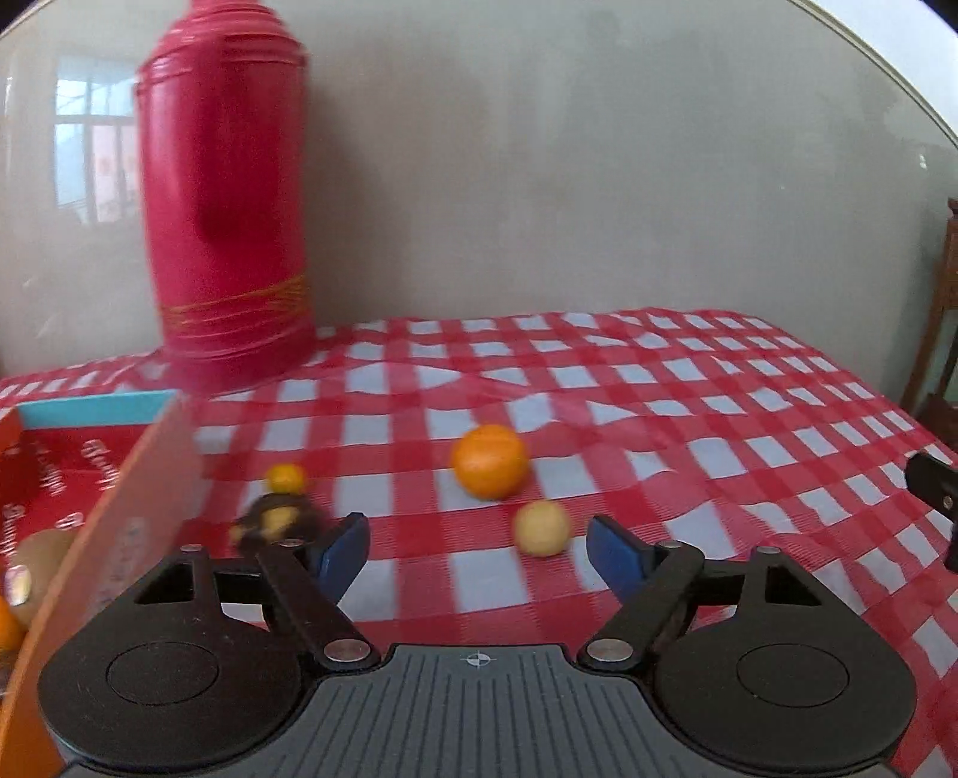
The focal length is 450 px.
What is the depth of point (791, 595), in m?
0.075
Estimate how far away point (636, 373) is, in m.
0.367
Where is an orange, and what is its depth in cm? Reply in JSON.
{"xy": [490, 460], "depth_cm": 21.9}
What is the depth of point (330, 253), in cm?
43.0
